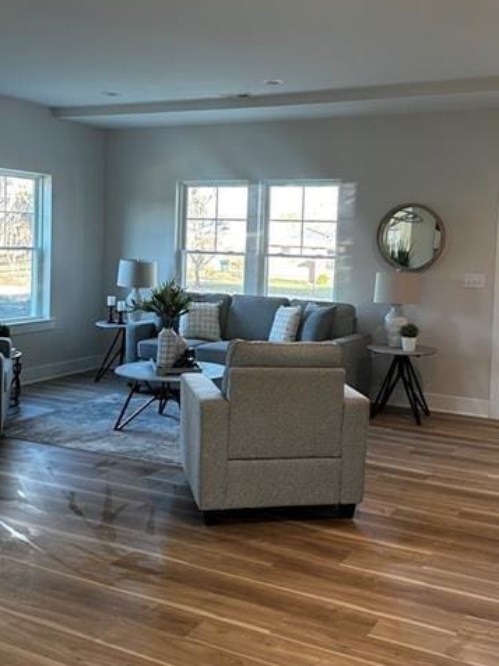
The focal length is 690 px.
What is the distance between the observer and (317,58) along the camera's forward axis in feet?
15.2

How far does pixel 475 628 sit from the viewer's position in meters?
2.75

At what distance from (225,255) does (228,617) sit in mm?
4865

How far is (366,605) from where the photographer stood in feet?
9.55

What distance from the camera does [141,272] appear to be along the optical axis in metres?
6.83

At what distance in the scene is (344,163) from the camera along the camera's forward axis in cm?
644

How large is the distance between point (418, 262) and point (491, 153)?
1128 millimetres

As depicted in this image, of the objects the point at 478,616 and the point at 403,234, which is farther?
the point at 403,234

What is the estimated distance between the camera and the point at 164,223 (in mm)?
7486

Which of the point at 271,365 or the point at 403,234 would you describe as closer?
the point at 271,365

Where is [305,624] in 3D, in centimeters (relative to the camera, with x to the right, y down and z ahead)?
(22, 112, 276)

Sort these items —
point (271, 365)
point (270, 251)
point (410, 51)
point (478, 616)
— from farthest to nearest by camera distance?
point (270, 251)
point (410, 51)
point (271, 365)
point (478, 616)

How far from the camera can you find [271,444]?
12.0 feet

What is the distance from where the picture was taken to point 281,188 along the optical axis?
6.87m

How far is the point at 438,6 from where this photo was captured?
139 inches

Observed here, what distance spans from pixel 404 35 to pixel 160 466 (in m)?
3.10

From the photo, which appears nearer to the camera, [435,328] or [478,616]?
[478,616]

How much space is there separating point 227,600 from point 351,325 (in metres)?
3.72

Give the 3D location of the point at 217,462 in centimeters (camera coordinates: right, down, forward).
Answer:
(-16, 66, 362)

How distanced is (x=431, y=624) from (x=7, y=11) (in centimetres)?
381

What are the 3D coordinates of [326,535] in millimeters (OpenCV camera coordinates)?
(393, 1021, 3597)

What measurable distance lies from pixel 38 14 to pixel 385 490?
3484 mm

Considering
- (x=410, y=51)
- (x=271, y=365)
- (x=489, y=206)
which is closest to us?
(x=271, y=365)
